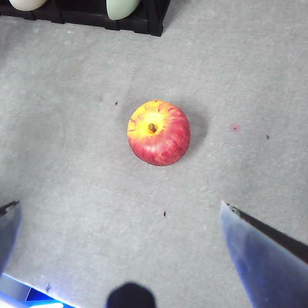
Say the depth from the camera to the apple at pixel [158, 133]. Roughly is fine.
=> 31cm from the camera.
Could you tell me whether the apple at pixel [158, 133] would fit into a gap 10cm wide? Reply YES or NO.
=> YES.
